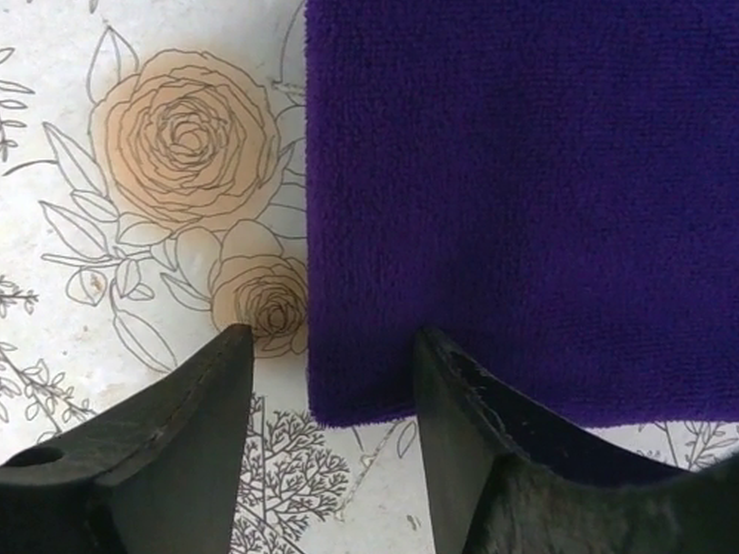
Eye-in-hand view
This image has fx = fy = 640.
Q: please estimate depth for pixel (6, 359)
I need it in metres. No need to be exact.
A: 0.15 metres
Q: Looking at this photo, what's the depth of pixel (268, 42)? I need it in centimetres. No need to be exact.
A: 13 centimetres
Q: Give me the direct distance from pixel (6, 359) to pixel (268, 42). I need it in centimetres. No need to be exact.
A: 10 centimetres
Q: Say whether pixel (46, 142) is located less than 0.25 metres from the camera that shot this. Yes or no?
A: yes
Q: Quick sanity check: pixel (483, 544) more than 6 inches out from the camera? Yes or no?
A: no
